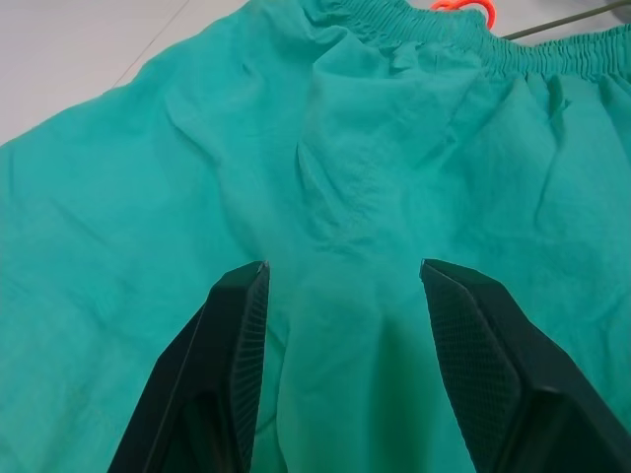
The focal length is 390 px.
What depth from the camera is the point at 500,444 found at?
6.5 centimetres

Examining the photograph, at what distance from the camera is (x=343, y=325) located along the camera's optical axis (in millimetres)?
125

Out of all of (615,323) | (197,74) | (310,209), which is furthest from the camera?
(197,74)

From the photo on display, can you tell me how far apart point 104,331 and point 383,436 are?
0.384 ft

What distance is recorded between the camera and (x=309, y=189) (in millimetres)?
164

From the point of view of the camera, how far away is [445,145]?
0.554 ft

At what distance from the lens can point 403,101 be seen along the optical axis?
17.6 centimetres

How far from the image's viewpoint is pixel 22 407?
0.14m

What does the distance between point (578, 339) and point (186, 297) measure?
14.1 cm

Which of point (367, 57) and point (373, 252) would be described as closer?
point (373, 252)

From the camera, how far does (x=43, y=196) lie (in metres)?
0.20

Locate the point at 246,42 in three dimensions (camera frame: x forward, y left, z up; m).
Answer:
(0.222, 0.039, 0.113)

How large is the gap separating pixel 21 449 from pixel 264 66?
20.0cm

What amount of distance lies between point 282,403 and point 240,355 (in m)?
0.06

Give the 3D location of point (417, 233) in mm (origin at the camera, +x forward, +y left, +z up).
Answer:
(152, -40, 3)

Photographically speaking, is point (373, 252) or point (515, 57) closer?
point (373, 252)

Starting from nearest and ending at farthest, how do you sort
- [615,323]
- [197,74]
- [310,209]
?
1. [615,323]
2. [310,209]
3. [197,74]

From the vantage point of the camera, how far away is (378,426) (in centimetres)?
11.2

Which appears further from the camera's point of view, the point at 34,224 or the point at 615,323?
the point at 34,224

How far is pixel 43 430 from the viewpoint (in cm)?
13.9

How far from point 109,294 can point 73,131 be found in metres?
0.11

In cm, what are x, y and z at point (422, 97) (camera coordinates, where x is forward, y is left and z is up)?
(17.3, -4.8, 6.4)

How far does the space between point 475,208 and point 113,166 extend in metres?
0.18
